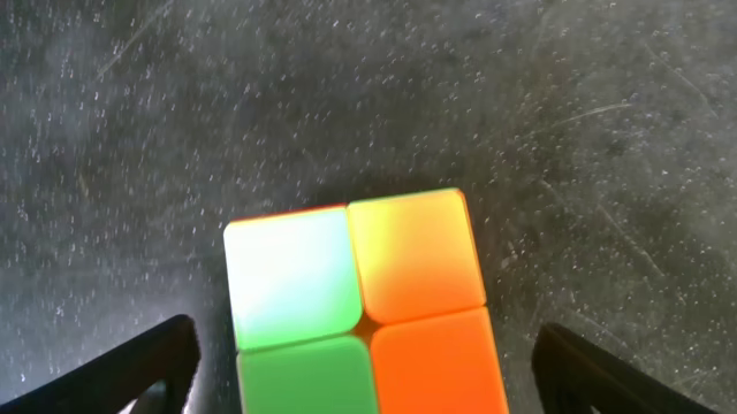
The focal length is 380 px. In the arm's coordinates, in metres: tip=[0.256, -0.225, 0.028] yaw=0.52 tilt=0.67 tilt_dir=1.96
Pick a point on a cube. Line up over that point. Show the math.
Cube: pixel (359, 292)
Where the gripper would land: (367, 326)
Error right in the picture: about -0.005 m
Error up in the picture: about 0.010 m
Picture right, in the arm's axes = (cos(yaw), sin(yaw)) = (cos(0.52), sin(0.52)) = (0.868, 0.497)
Picture up, in the arm's axes = (-sin(yaw), cos(yaw)) = (-0.497, 0.868)
Move = error right * picture right + error up * picture up = -0.005 * (0.868, 0.497) + 0.010 * (-0.497, 0.868) = (-0.009, 0.006) m
New position = tip + move = (0.256, -0.225) + (-0.009, 0.006) = (0.247, -0.219) m
Distance to move = sqrt((-0.009)^2 + 0.006^2) = 0.011 m
Lined up to begin with (within 0.02 m)? 0.011 < 0.02, so yes
